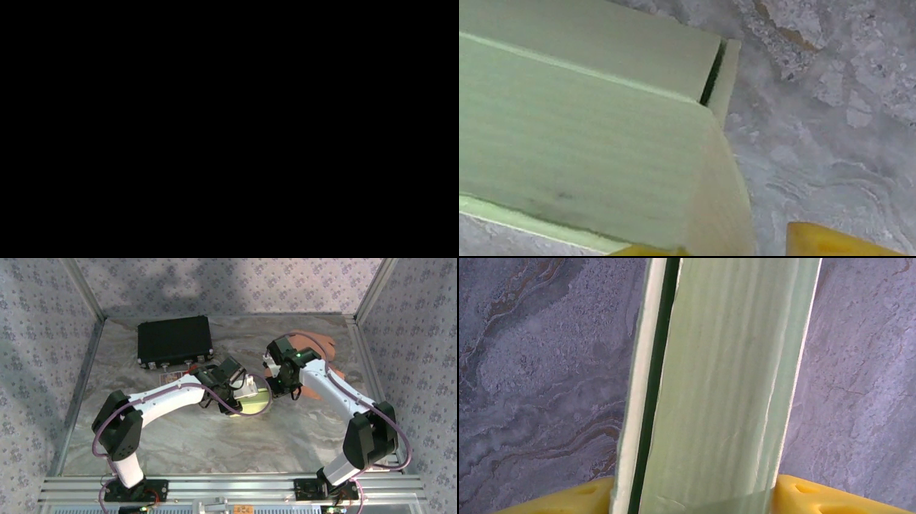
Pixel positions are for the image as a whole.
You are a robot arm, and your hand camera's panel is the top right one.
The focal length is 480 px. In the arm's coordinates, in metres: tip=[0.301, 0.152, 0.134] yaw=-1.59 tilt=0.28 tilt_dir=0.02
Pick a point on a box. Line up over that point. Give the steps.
Box: pixel (532, 117)
Going straight down, the gripper lands at: (747, 104)
Offset right in the image ≈ -0.041 m
Offset up in the image ≈ 0.026 m (measured parallel to the ground, though from here the point appears below the landing spot)
Image right, in the arm's axes = (cos(yaw), sin(yaw)) = (cos(-1.59), sin(-1.59)) = (-0.019, -1.000)
Image up, in the arm's axes = (-sin(yaw), cos(yaw)) = (1.000, -0.019)
Move = offset right · image right + offset up · image up = -0.041 · (-0.019, -1.000) + 0.026 · (1.000, -0.019) = (0.027, 0.041) m
Target = tip + move = (0.301, 0.152) + (0.027, 0.041) = (0.328, 0.193) m
Length of the move = √(0.027² + 0.041²) = 0.049 m
Lined up to begin with (within 0.02 m)? 0.049 ≥ 0.02, so no
